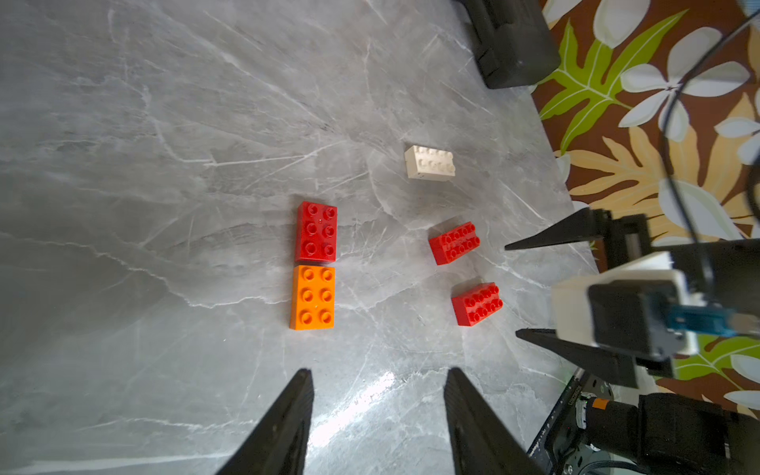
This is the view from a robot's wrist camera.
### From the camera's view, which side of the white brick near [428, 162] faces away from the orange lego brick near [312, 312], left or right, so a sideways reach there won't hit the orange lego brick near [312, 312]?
right

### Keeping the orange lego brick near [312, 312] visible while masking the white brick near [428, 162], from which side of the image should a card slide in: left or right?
right

